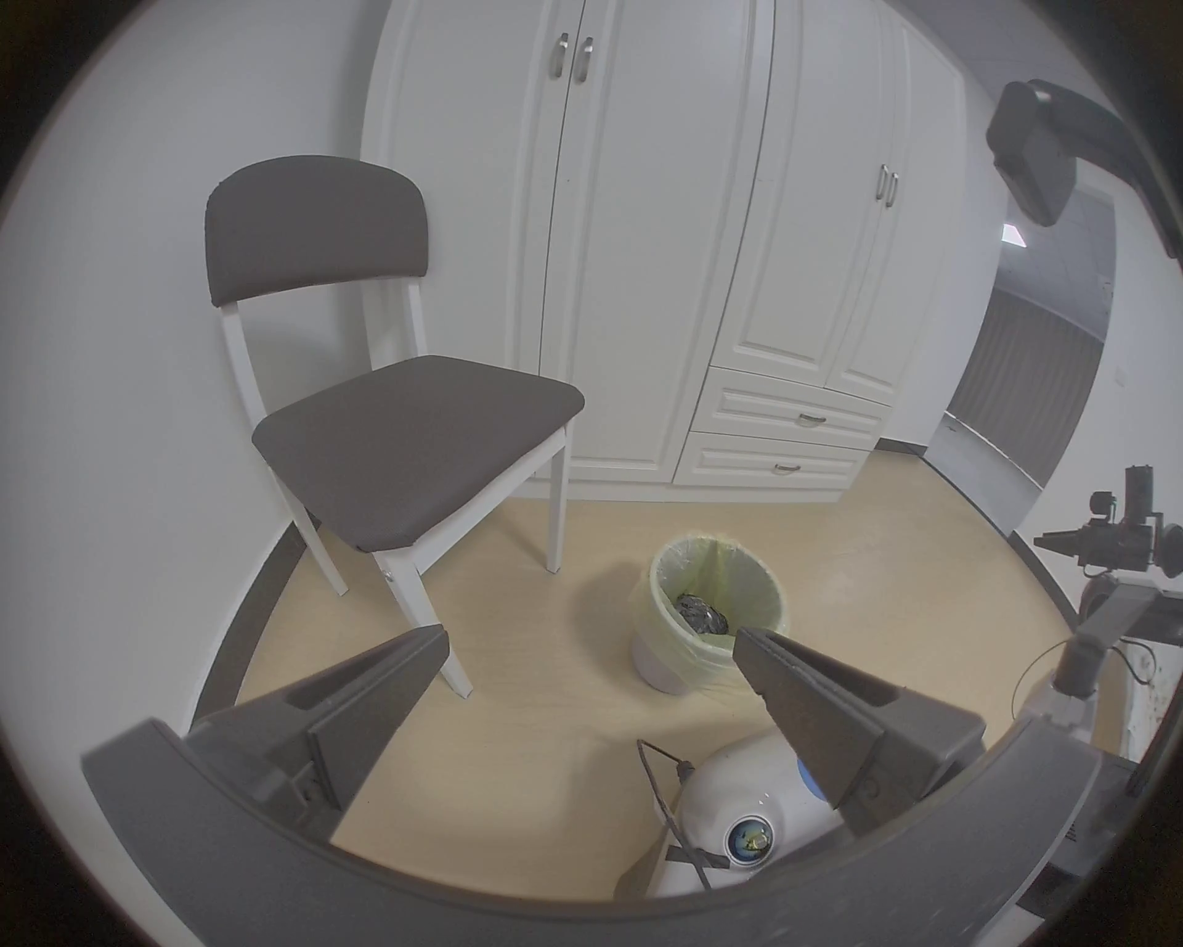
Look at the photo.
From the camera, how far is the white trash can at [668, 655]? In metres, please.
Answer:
~0.397 m.
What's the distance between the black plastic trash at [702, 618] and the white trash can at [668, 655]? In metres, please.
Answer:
~0.141 m.
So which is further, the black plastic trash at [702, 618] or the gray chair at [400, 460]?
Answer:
The black plastic trash.
